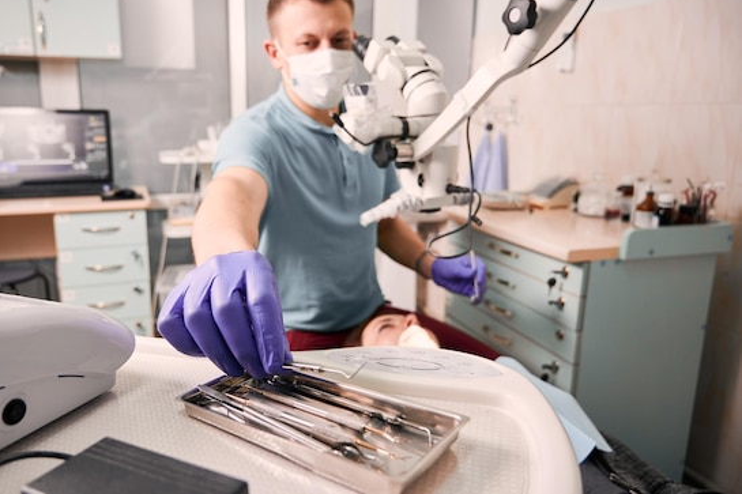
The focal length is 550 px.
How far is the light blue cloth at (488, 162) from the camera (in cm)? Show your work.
Edge pixels: (488, 123), (489, 192)
Real size ≈ 31.5 cm
Apparent size = √((489 − 488)² + (192 − 123)²) = 69 px
Distance from the camera = focal length × real size / apparent size = 550 × 31.5 / 69 = 251.1 cm
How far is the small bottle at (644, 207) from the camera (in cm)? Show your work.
Edge pixels: (648, 190), (648, 228)
Real size ≈ 11.2 cm
Apparent size = 228 − 190 = 38 px
Distance from the camera = focal length × real size / apparent size = 550 × 11.2 / 38 = 162.1 cm
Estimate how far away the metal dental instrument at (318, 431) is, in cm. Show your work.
Edge pixels: (234, 392), (391, 457)
Real size ≈ 15.8 cm
Apparent size = √((391 − 234)² + (457 − 392)²) = 170 px
Distance from the camera = focal length × real size / apparent size = 550 × 15.8 / 170 = 51.1 cm
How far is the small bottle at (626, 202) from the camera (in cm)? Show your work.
Edge pixels: (625, 177), (625, 221)
Real size ≈ 15.1 cm
Apparent size = 221 − 177 = 44 px
Distance from the camera = focal length × real size / apparent size = 550 × 15.1 / 44 = 188.8 cm
